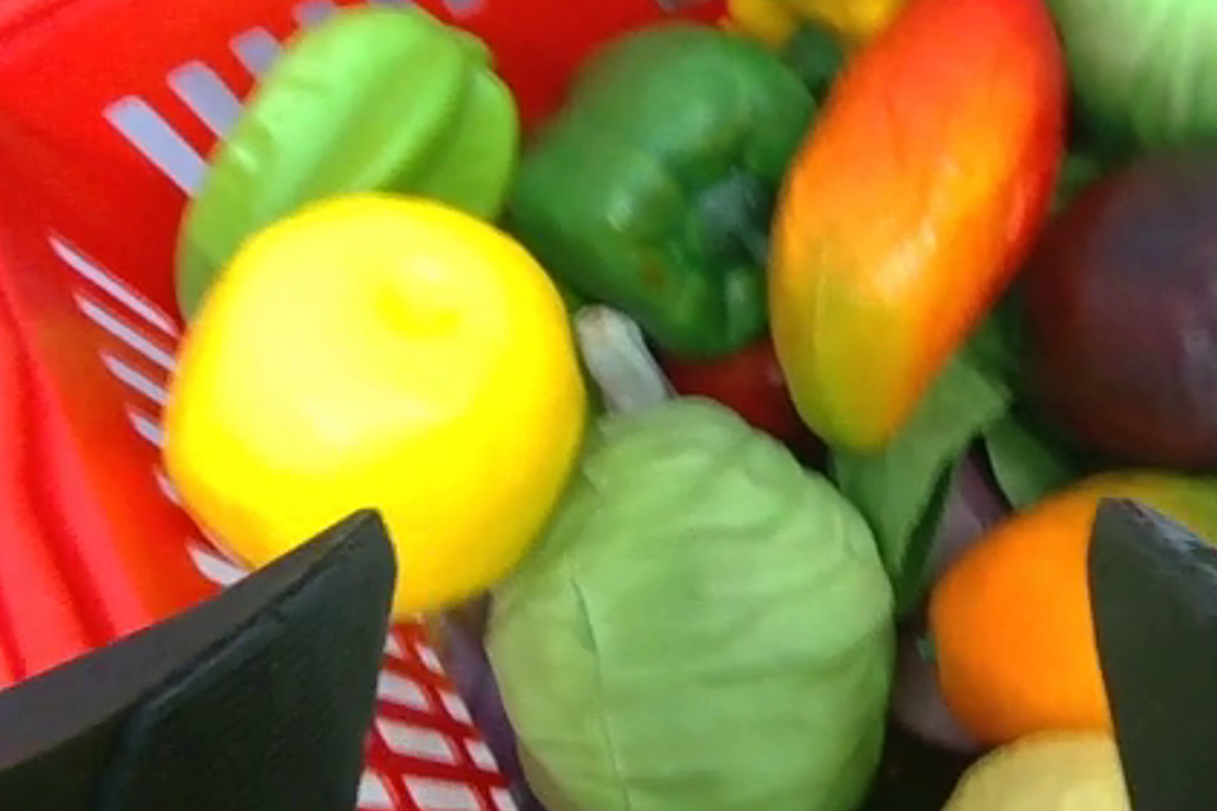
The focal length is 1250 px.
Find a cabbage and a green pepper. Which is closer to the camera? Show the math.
Cabbage: at (697, 608), depth ≈ 22.8 cm
Green pepper: at (671, 133), depth ≈ 26.9 cm
Depths: 22.8 < 26.9
Closer: cabbage
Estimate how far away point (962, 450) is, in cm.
26.6
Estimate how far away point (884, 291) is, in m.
0.24
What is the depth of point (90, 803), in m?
0.08
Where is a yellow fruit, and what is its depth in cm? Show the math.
Location: (375, 392)
Opposite edges: (190, 331), (571, 460)
Span in pixels = √((571 - 190)² + (460 - 331)²) = 402 px
Real span ≈ 7.1 cm
Distance from the camera = focal length × real span / span in pixels = 1250 × 7.1 / 402 = 22.1 cm
